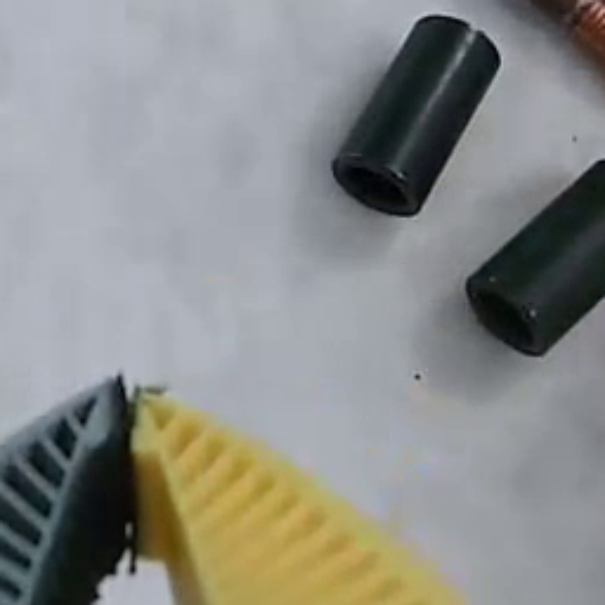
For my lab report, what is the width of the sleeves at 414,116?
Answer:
0.017 meters.
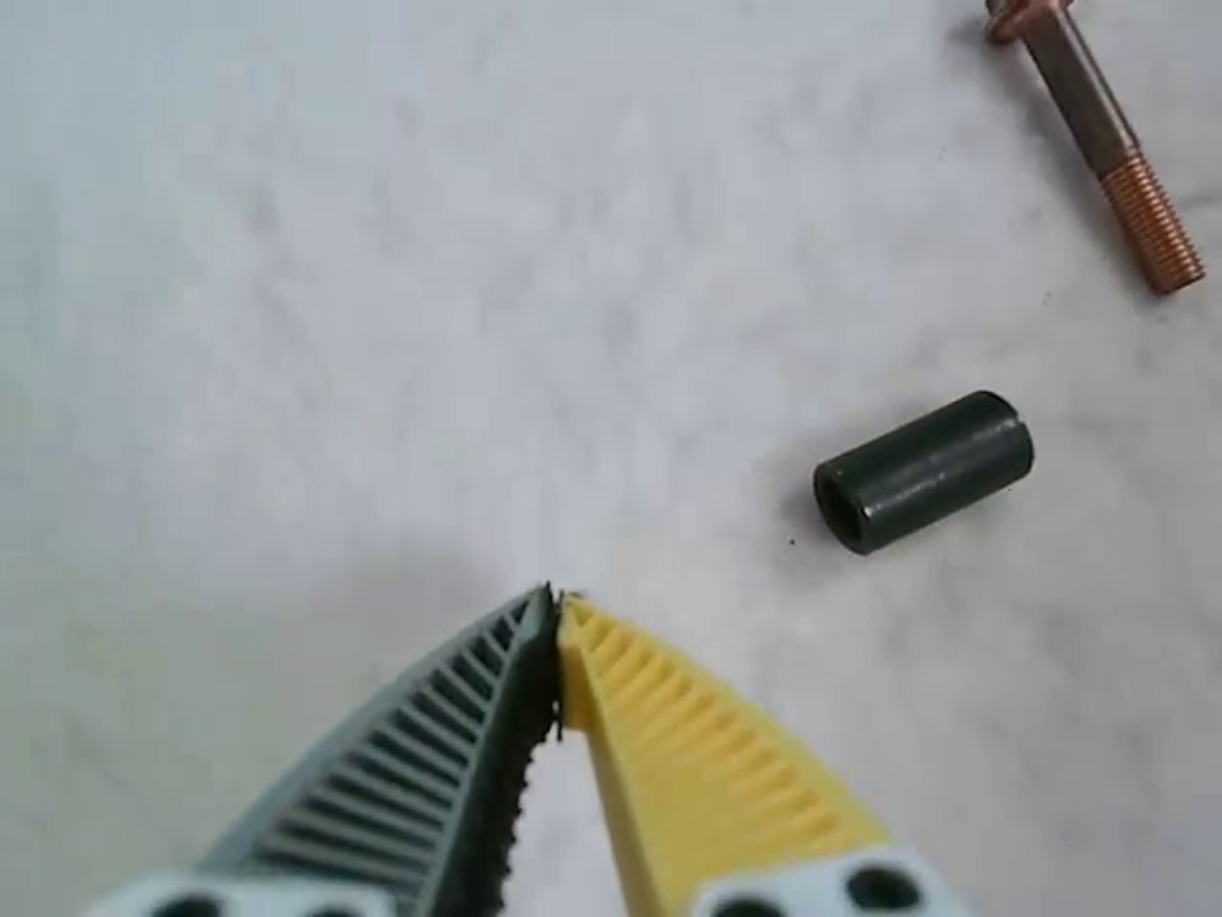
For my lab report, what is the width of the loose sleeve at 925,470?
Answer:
0.018 meters.
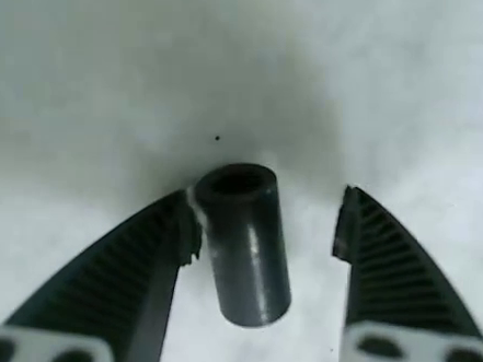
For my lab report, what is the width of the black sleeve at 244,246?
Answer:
0.021 meters.
